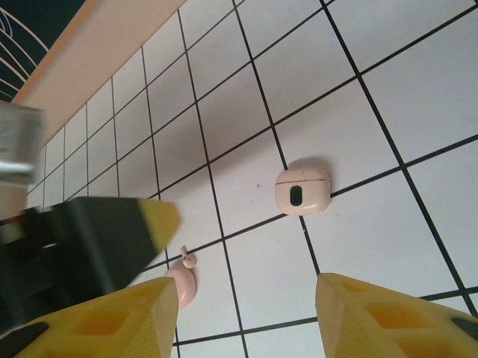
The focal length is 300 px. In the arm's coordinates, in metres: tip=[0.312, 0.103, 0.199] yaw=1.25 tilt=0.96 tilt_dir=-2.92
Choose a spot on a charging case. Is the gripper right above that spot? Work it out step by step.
Charging case: pixel (187, 291)
Spot straight below the gripper: (385, 279)
Offset right in the image: about -0.211 m
Offset up in the image: about -0.011 m
Image right, in the arm's axes = (cos(yaw), sin(yaw)) = (cos(1.25), sin(1.25)) = (0.315, 0.949)
Image up, in the arm's axes = (-sin(yaw), cos(yaw)) = (-0.949, 0.315)
Move = offset right * image right + offset up * image up = -0.211 * (0.315, 0.949) + (-0.011) * (-0.949, 0.315) = (-0.056, -0.204) m
New position = tip + move = (0.312, 0.103) + (-0.056, -0.204) = (0.256, -0.101) m
Distance to move = sqrt((-0.056)^2 + (-0.204)^2) = 0.212 m
Lined up (within 0.02 m)? 0.212 >= 0.02, so no
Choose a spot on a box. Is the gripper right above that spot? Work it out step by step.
Box: pixel (302, 191)
Spot straight below the gripper: (385, 279)
Offset right in the image: about -0.051 m
Offset up in the image: about 0.078 m
Image right, in the arm's axes = (cos(yaw), sin(yaw)) = (cos(1.25), sin(1.25)) = (0.315, 0.949)
Image up, in the arm's axes = (-sin(yaw), cos(yaw)) = (-0.949, 0.315)
Move = offset right * image right + offset up * image up = -0.051 * (0.315, 0.949) + 0.078 * (-0.949, 0.315) = (-0.090, -0.024) m
New position = tip + move = (0.312, 0.103) + (-0.090, -0.024) = (0.222, 0.079) m
Distance to move = sqrt((-0.090)^2 + (-0.024)^2) = 0.093 m
Lined up (within 0.02 m)? 0.093 >= 0.02, so no
